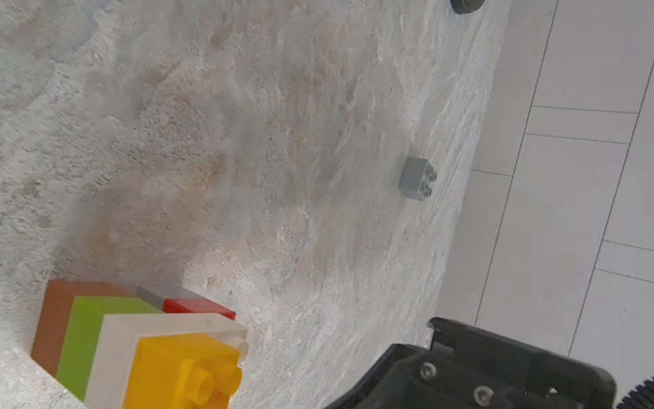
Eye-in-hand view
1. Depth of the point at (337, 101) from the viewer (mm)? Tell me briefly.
In camera coordinates, the point at (337, 101) has a depth of 330 millimetres.
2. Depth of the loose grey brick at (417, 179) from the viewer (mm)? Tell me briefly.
In camera coordinates, the loose grey brick at (417, 179) has a depth of 464 millimetres.
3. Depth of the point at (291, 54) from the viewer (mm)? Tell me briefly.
In camera coordinates, the point at (291, 54) has a depth of 272 millimetres.
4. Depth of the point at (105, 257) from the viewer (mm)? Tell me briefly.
In camera coordinates, the point at (105, 257) has a depth of 180 millimetres.
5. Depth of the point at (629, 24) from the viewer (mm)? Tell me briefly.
In camera coordinates, the point at (629, 24) has a depth of 705 millimetres.
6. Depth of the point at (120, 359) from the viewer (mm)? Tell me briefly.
In camera coordinates, the point at (120, 359) has a depth of 135 millimetres.
